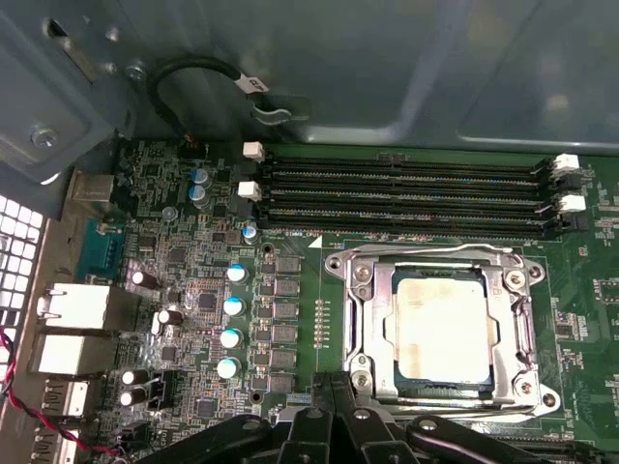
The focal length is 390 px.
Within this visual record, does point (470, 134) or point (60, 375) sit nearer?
point (60, 375)

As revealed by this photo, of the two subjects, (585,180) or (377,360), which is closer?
(377,360)

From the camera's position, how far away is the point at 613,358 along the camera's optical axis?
0.169 m

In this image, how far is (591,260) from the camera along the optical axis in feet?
0.593

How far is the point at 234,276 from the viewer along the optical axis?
0.171m

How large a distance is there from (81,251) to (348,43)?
0.468 feet

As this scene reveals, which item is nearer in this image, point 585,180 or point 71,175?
point 71,175

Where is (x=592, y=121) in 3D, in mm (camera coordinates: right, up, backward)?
(129, 52, -171)

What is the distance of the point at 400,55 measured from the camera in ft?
0.465

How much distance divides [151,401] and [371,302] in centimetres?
10.1

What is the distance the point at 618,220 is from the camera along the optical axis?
0.186m

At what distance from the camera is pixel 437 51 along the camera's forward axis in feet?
0.453

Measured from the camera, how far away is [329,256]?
0.180 metres

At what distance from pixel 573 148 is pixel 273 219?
15.5 cm

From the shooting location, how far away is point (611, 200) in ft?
0.620

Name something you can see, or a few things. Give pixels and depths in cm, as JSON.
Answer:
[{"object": "green motherboard", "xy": [290, 290], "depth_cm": 17.1}]

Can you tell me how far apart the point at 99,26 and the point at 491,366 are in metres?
0.198

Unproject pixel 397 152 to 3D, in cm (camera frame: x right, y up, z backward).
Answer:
(4.6, 4.3, -19.6)
